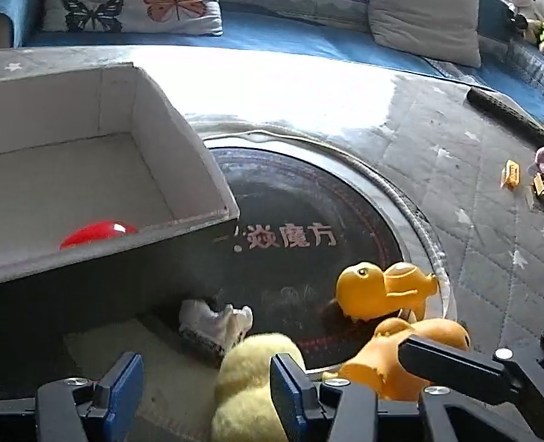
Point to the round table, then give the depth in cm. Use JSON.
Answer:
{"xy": [480, 164], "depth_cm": 52.3}

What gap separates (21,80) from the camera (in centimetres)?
29.7

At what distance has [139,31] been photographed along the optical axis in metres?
1.367

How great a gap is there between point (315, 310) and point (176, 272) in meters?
0.106

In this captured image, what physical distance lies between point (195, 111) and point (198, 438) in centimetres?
32.4

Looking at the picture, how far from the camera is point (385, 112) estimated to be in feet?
1.809

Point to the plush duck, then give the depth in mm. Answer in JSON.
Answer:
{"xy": [248, 399], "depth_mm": 193}

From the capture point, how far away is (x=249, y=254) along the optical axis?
1.074 ft

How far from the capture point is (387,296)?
0.294 meters

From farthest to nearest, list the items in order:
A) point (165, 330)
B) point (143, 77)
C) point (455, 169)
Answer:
1. point (455, 169)
2. point (143, 77)
3. point (165, 330)

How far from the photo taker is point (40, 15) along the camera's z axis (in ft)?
4.151

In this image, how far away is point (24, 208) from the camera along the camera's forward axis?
294 mm

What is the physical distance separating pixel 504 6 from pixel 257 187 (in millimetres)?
2417

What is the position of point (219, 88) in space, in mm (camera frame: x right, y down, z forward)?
(-56, -150, 498)

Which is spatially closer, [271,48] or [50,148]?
[50,148]

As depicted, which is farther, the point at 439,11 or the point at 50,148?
the point at 439,11

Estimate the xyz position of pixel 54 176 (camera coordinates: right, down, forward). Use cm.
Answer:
(-16.7, -3.6, 32.4)

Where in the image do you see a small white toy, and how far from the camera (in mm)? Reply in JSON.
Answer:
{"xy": [214, 322], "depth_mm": 250}

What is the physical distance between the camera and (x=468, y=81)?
1773mm

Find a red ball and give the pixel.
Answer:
(99,232)

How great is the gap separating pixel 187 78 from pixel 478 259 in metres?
0.361
